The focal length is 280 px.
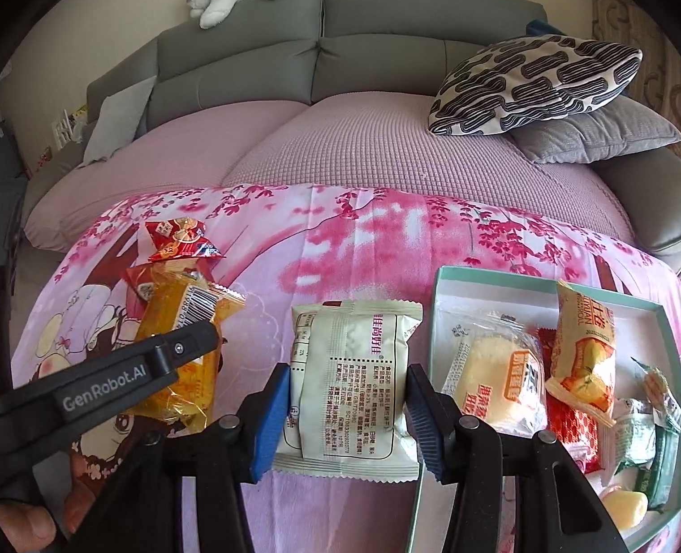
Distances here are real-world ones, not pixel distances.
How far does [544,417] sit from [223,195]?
0.394m

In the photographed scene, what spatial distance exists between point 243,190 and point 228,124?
42.1cm

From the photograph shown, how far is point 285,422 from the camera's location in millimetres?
100

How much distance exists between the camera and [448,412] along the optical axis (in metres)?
0.077

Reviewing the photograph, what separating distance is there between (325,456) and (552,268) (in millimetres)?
257

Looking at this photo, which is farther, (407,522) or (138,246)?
(138,246)

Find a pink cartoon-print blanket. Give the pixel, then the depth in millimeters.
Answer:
(340, 241), 251 millimeters

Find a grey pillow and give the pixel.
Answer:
(600, 133)

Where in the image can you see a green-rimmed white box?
(438,294)

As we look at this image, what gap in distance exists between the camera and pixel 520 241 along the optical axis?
23.4 cm

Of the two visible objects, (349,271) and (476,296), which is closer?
(476,296)

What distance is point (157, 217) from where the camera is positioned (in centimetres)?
31.1

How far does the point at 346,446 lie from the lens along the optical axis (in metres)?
0.095

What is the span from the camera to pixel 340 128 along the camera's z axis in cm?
43.3

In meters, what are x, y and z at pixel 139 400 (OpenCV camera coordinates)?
(-0.065, 0.038, 0.064)

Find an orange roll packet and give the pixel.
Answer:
[584, 348]

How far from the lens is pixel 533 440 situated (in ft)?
0.192

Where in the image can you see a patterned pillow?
[533,84]

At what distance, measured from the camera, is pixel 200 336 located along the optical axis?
13.2 centimetres

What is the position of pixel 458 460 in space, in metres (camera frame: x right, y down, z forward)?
(0.034, 0.052, 0.060)

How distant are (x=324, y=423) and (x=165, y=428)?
139 millimetres

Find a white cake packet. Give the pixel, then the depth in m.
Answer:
(497,375), 0.112 m

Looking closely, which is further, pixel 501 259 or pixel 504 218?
pixel 504 218
